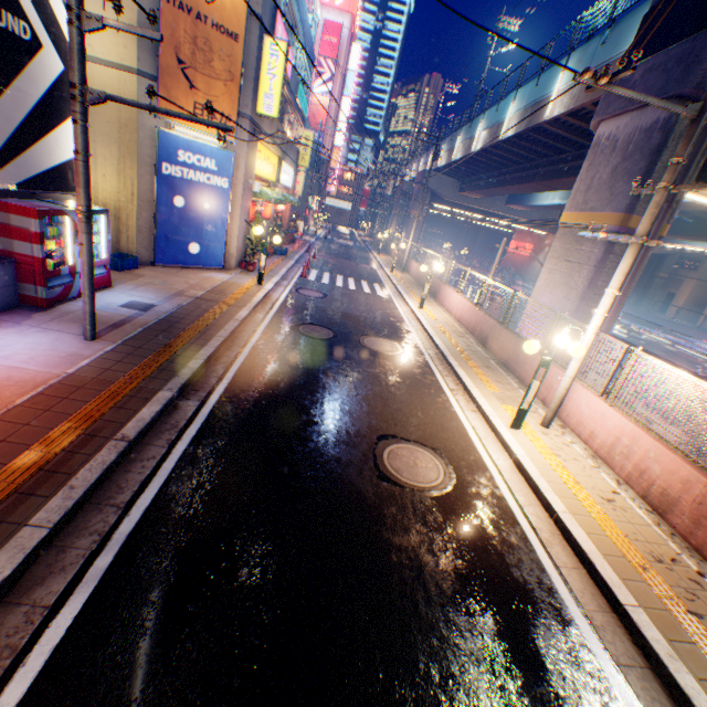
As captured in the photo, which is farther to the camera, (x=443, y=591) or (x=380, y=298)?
(x=380, y=298)

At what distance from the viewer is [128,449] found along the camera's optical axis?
15.3 feet

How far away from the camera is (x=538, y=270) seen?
143ft

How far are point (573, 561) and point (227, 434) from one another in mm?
5282

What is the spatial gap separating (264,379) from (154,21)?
598 cm

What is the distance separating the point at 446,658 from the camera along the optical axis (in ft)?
11.0

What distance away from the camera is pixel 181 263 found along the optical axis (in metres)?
13.4

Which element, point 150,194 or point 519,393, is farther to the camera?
point 150,194

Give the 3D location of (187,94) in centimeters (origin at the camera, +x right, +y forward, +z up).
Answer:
(-534, 1136, 832)

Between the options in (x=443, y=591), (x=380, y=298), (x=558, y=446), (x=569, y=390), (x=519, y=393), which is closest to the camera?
(x=443, y=591)

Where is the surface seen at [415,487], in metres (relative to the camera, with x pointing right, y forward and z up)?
(0.96, 5.46, -2.07)

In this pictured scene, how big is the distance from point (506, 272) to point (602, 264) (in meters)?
38.7

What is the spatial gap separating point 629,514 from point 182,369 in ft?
26.6

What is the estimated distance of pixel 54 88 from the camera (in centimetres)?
756

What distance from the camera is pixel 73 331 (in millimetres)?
7070

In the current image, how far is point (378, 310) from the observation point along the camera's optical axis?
50.6 ft

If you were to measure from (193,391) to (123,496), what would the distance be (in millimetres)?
2521

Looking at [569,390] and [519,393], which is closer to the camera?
[569,390]

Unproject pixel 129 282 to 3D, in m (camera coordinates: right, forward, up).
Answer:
(-6.75, 10.67, 2.15)

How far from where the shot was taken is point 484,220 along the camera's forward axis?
54.1 m

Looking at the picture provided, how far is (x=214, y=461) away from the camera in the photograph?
5008 mm

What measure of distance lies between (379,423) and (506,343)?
260 inches

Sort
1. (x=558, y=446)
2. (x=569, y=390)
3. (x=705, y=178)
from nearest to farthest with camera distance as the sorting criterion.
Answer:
(x=558, y=446) → (x=569, y=390) → (x=705, y=178)
